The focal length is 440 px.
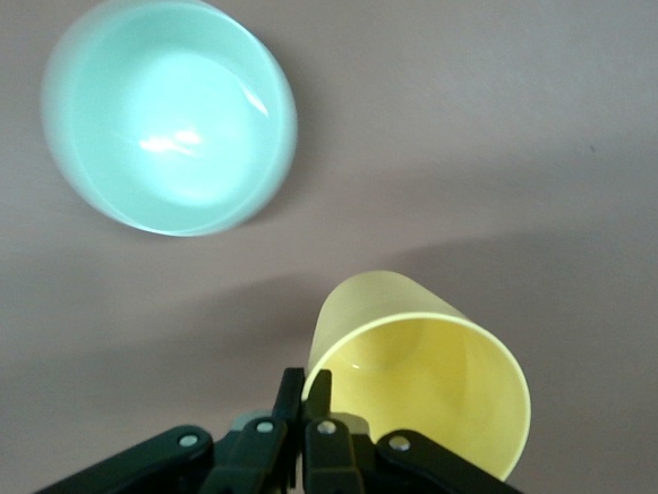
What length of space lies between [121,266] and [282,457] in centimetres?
21.1

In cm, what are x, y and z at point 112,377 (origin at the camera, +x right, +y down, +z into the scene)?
(-14.2, 8.6, 28.9)

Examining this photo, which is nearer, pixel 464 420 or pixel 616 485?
pixel 464 420

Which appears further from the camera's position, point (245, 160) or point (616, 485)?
point (616, 485)

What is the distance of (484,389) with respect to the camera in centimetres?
18.1

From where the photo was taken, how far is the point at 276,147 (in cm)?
26.6

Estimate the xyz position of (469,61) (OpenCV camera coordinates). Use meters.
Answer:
(0.089, -0.117, 0.275)

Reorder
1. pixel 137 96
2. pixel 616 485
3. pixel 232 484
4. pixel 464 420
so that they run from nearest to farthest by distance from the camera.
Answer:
pixel 232 484, pixel 464 420, pixel 137 96, pixel 616 485

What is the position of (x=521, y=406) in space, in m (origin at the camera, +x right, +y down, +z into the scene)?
(0.068, 0.056, 0.153)

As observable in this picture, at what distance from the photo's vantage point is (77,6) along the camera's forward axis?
0.254 metres

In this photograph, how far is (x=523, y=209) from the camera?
292mm

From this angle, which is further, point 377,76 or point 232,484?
point 377,76

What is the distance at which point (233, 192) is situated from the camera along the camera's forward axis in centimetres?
27.1

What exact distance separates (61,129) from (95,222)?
0.192 ft

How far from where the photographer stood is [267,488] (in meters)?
0.095

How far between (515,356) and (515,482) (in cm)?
9.9

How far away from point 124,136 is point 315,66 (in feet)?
0.405

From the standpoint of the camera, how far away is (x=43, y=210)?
27.0 centimetres

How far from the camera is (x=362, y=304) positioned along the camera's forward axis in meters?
0.173

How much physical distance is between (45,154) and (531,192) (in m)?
0.309

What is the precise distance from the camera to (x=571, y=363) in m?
0.312

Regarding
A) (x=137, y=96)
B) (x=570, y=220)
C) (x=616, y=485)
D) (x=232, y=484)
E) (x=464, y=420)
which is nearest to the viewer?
(x=232, y=484)

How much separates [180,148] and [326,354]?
18.2 cm
